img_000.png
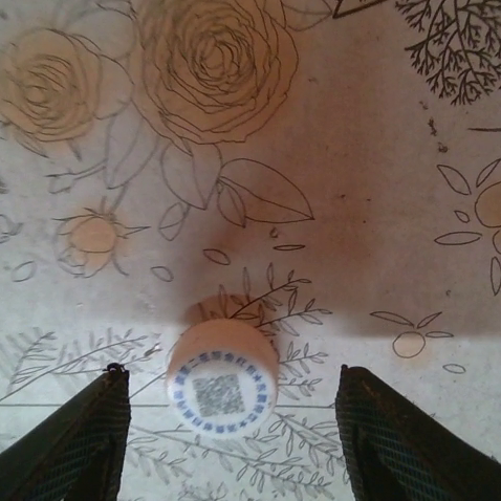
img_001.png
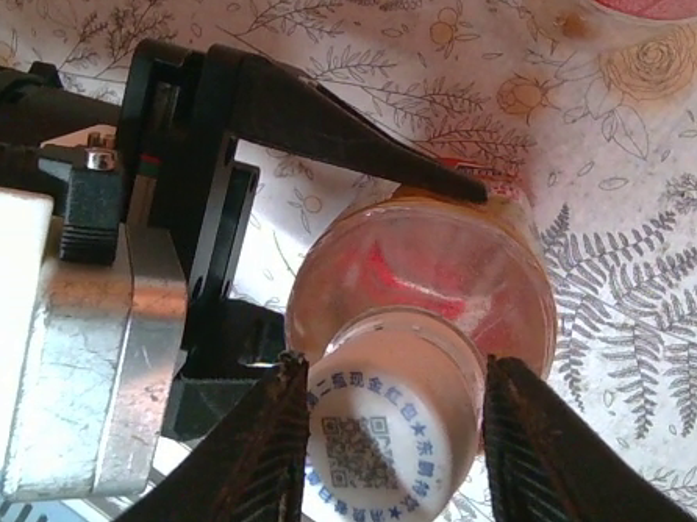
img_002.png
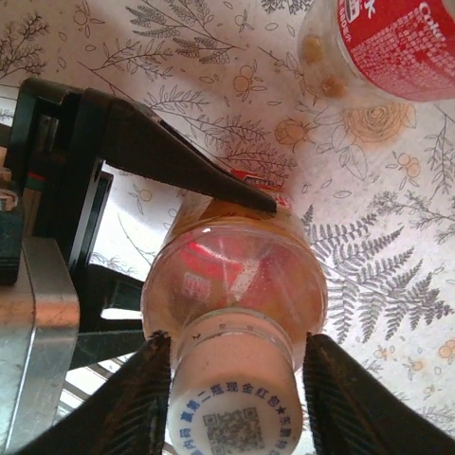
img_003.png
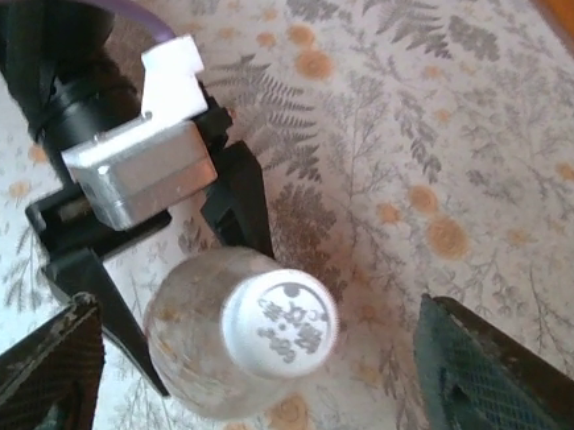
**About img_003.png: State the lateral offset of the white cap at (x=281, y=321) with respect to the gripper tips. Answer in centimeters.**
right by 0.7 cm

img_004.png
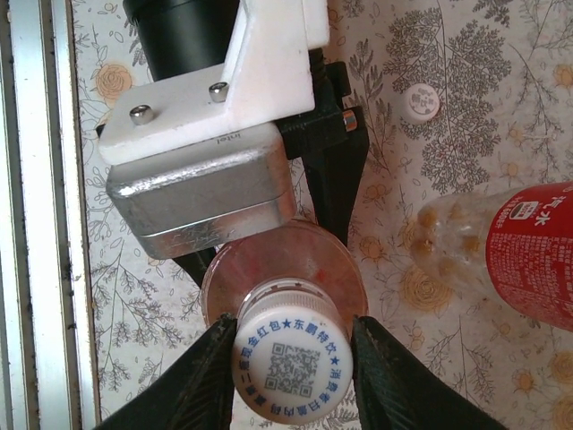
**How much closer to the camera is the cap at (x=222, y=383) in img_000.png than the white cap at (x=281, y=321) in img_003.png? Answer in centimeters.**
3.9 cm

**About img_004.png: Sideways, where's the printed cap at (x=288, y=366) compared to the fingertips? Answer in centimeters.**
left by 0.2 cm

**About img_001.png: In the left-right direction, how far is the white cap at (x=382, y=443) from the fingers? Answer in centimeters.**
left by 0.3 cm

